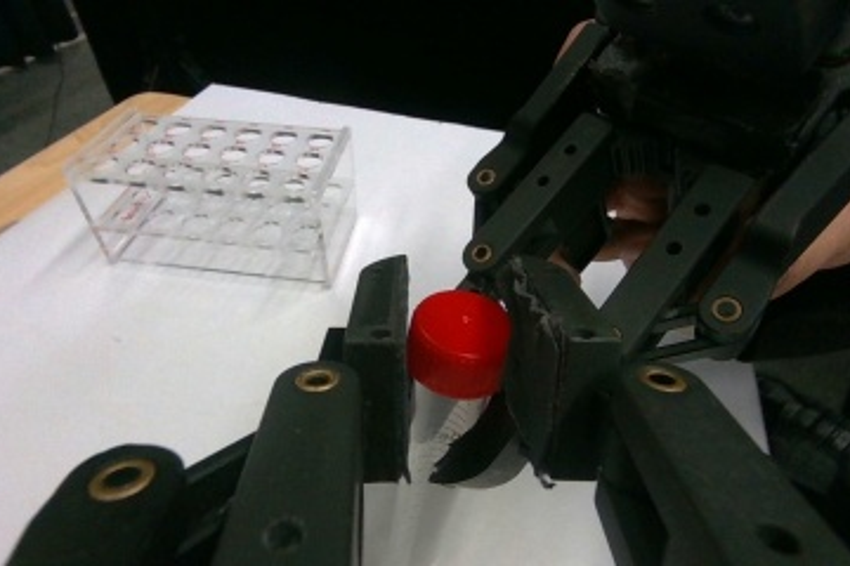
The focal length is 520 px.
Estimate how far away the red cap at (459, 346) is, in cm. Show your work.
Actual size ≈ 2.0 cm
Opposite edges: (459, 291), (459, 397)
Size in pixels = 397 − 291 = 106 px
Depth = focal length × actual size / size in pixels = 520 × 2.0 / 106 = 9.8 cm
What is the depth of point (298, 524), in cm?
4.9
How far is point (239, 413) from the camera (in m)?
0.266
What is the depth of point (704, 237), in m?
0.106
